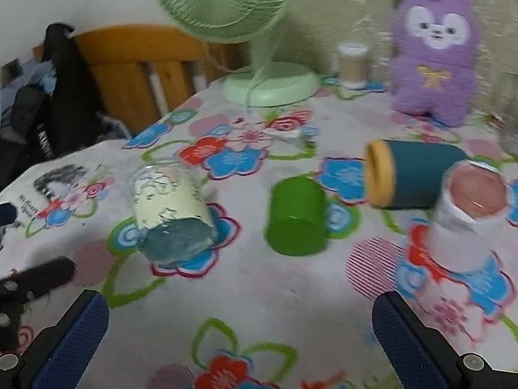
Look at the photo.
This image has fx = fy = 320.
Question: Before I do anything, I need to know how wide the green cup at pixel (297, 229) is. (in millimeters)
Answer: 45 millimeters.

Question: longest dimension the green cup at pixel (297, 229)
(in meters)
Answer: 0.067 meters.

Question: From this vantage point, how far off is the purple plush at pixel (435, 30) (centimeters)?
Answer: 33.5 centimeters.

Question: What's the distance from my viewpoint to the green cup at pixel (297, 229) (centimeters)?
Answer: 24.6 centimeters.

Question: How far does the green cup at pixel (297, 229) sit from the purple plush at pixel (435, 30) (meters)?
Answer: 0.358 meters.

